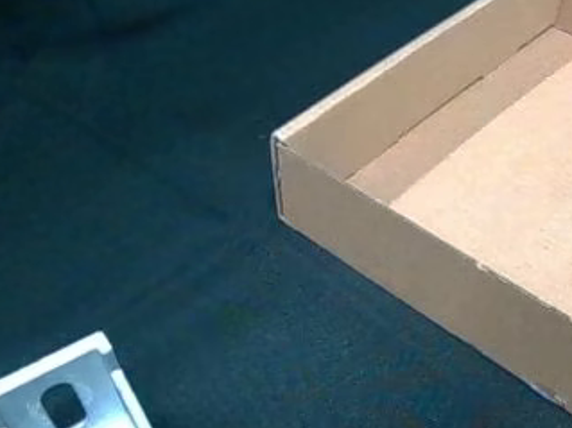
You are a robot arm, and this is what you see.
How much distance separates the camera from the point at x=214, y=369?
That's 22.5 centimetres.
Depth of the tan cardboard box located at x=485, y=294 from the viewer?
Approximately 20.8 centimetres.
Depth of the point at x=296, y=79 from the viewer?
Maybe 33.9 centimetres.
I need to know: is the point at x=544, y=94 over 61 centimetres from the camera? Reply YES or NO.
NO.
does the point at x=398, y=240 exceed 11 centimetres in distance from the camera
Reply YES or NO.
YES.
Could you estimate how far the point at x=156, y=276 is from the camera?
About 25.4 centimetres from the camera.
